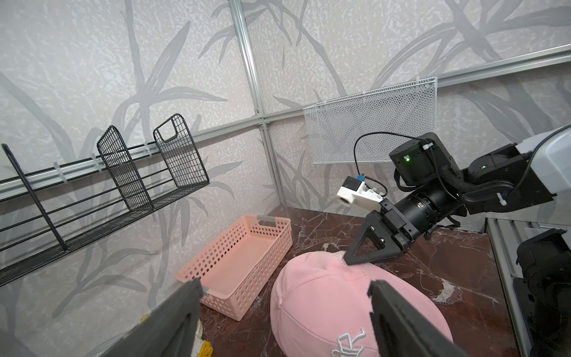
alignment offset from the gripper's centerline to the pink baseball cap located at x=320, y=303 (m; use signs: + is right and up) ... (0.04, -0.14)
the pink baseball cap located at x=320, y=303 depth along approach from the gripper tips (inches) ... 3
